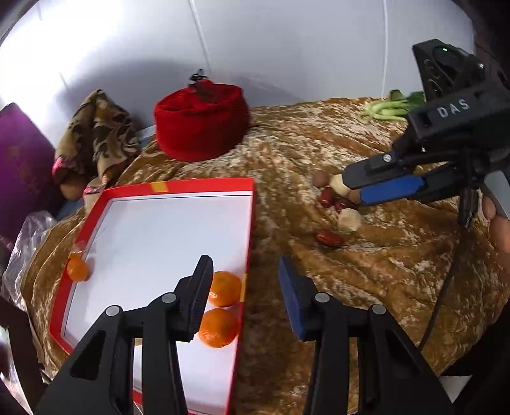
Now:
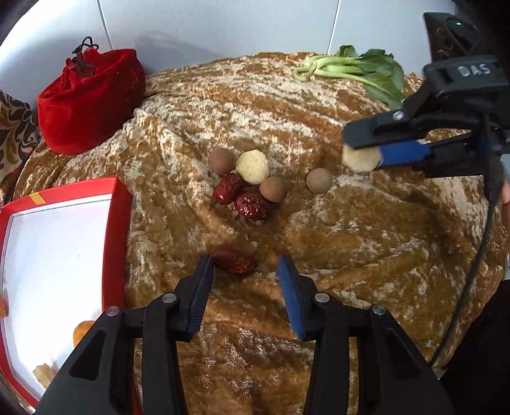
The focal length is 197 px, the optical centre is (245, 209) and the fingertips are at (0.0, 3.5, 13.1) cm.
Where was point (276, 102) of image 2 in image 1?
[350, 141]
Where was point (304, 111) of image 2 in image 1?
[368, 148]
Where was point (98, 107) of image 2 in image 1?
[222, 128]
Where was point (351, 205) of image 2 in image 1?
[399, 211]
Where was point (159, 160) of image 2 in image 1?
[275, 173]
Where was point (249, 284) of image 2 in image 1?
[339, 252]
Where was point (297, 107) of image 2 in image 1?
[363, 145]
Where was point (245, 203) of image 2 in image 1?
[341, 205]
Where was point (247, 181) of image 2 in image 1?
[337, 193]
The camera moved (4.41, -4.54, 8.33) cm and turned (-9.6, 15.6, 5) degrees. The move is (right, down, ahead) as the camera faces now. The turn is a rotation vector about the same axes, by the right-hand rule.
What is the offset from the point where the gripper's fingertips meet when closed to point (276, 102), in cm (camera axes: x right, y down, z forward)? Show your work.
In image 1: (350, 141)
Lens distortion: too large to triangulate
Estimated depth ≈ 18.5 cm
Right of the camera ≈ 3.3 cm
Down from the camera ≈ -11.3 cm
Offset = (right, down, depth) - fingertips = (3.3, -11.3, 18.5) - (0.0, 3.5, 13.1) = (3.3, -14.8, 5.4) cm
If I closed now, would that point be between the fingertips? no
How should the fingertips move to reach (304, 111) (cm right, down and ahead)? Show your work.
In image 1: (368, 148)
Lens distortion: too large to triangulate
Estimated depth ≈ 18.2 cm
Right of the camera ≈ 6.2 cm
Down from the camera ≈ -10.2 cm
Offset = (right, down, depth) - fingertips = (6.2, -10.2, 18.2) - (0.0, 3.5, 13.1) = (6.2, -13.7, 5.1) cm
If I closed now, would that point be between the fingertips? no
